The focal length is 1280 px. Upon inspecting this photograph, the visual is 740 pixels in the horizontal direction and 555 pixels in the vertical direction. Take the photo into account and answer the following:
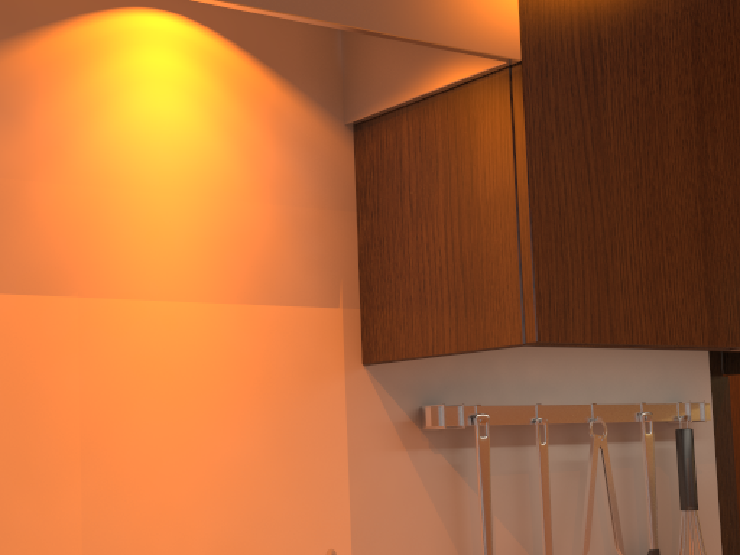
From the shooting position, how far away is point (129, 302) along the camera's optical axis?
1413mm

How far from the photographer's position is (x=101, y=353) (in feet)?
4.54

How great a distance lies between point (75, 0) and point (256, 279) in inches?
14.9

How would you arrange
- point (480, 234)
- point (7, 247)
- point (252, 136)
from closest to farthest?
point (7, 247), point (480, 234), point (252, 136)

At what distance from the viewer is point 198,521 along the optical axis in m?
1.43

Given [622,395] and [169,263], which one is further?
[622,395]

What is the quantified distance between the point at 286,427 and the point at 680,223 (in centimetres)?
52

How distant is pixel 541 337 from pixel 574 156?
21 cm

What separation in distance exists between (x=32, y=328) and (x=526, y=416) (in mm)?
683

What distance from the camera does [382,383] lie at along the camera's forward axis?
1612 millimetres

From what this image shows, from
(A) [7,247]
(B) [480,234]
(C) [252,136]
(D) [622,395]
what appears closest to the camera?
(A) [7,247]

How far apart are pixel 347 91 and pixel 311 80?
0.17ft

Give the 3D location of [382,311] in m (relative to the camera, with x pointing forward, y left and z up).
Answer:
(1.57, -0.01, -0.04)

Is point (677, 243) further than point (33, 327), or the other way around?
point (677, 243)

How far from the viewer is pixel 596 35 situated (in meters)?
1.48

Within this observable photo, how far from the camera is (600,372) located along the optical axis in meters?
1.86

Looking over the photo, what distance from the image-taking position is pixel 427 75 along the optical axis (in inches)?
59.1

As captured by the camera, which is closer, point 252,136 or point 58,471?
point 58,471

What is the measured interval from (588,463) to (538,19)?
0.64m

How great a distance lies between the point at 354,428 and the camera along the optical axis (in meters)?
1.58

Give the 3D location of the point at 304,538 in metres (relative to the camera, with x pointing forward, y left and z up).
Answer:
(1.51, 0.08, -0.31)

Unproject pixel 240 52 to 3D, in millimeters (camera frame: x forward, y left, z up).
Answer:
(1548, 156, 271)

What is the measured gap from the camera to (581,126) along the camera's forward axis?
4.74ft
